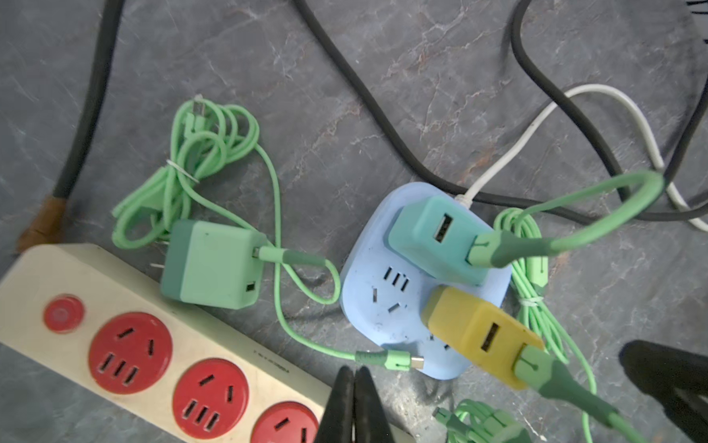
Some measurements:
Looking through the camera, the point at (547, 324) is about 192 millimeters away.
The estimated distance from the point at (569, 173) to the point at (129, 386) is 331 millimeters.
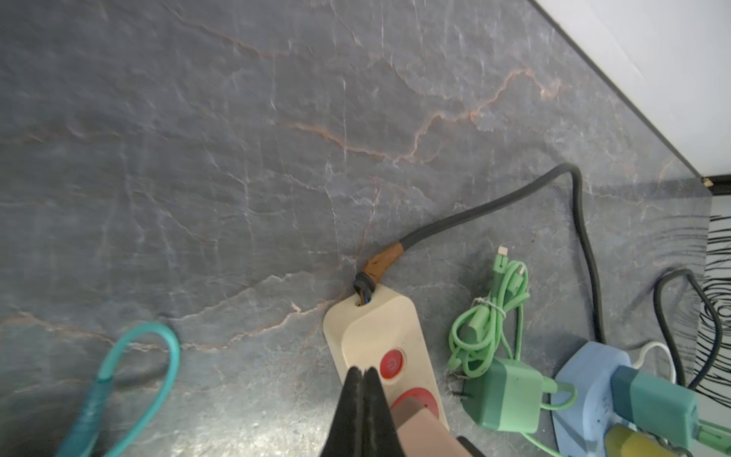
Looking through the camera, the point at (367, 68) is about 156 millimeters away.
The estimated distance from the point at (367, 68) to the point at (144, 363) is 182 millimeters.
